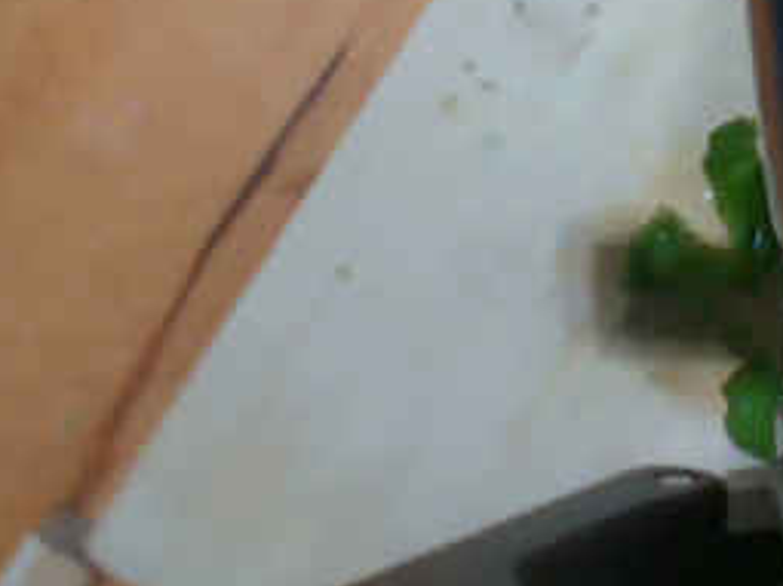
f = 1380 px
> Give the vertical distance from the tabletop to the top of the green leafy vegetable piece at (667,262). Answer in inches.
Its top is 0.7 in up.
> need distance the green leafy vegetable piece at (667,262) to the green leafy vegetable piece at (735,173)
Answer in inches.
About 1.1 in, straight-line.
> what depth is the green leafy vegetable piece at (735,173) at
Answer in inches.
Depth: 12.4 in.
